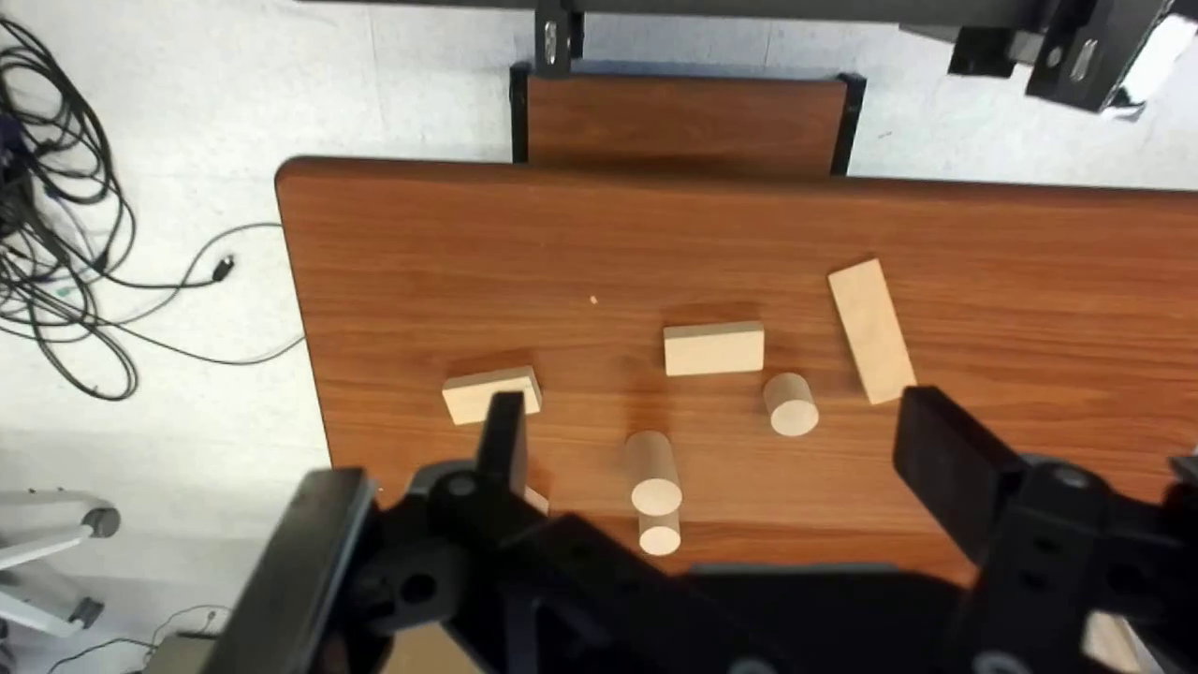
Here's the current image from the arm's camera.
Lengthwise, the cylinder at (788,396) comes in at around 41 mm.
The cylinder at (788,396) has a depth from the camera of 427 mm.
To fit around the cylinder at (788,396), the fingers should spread 28 mm.
